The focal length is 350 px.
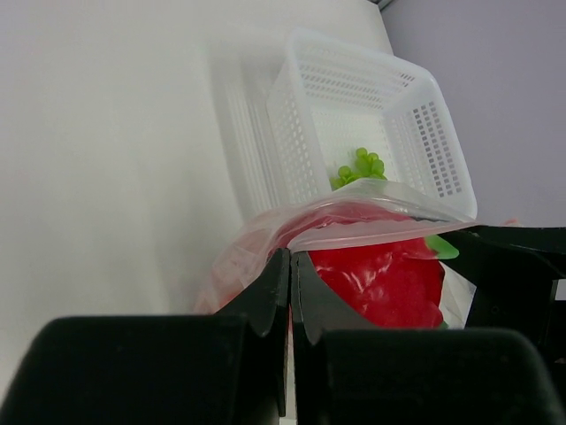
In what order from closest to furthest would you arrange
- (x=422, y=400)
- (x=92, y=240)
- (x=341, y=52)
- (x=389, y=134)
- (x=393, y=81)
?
(x=422, y=400)
(x=92, y=240)
(x=341, y=52)
(x=393, y=81)
(x=389, y=134)

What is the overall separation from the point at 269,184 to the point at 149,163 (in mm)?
149

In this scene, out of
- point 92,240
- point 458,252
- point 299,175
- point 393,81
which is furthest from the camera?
point 393,81

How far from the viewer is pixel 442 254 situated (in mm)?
177

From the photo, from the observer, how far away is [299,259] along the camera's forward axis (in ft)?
0.42

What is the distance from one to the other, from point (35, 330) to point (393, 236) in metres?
0.28

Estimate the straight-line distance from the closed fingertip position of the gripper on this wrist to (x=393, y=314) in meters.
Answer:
0.06

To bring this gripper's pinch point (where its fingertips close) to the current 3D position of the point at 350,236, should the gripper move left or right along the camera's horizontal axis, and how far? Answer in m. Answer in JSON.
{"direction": "right", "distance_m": 0.027}

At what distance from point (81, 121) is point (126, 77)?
72 mm

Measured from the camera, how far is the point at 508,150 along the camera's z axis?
644mm

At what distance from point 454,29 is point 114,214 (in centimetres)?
71.9

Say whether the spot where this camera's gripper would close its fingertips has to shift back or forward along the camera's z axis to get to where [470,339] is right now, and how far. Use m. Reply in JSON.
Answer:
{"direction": "back", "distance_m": 0.116}

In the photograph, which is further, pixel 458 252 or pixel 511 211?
pixel 511 211

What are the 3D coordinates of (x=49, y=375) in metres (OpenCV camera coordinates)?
(-0.022, 0.015, 0.031)

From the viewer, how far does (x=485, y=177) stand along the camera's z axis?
68.1 centimetres

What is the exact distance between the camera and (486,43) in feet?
2.12

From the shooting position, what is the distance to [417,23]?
73.9 cm

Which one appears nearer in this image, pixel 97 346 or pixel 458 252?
pixel 97 346

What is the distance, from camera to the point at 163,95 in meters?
0.38

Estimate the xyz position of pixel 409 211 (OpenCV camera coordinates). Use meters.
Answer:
(0.065, -0.001, 0.185)

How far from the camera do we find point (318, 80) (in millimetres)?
483

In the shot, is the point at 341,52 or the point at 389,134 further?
the point at 389,134

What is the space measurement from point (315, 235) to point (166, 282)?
0.746 ft

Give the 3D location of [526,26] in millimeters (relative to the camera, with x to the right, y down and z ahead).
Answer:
(419, -327, 599)

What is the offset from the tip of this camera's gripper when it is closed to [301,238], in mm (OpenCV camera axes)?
(5, -8, 2)

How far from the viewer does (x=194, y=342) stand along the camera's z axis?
0.108ft

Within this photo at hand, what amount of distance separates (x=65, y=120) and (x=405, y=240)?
31.4 centimetres
